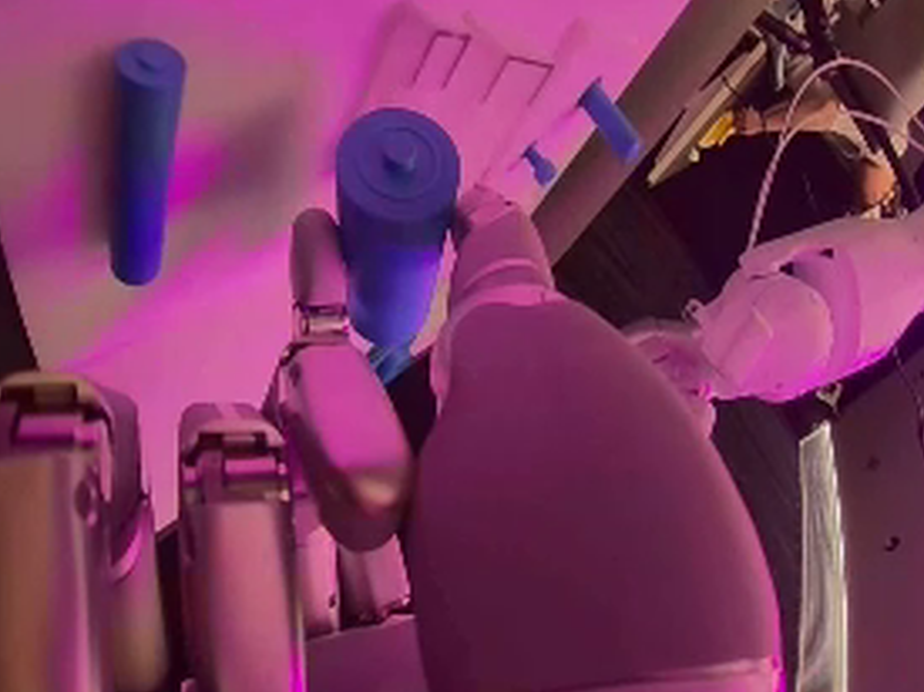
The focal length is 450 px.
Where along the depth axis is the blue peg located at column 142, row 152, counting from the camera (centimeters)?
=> Approximately 7.8 cm.
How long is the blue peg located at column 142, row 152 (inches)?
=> Around 1.9 in long.
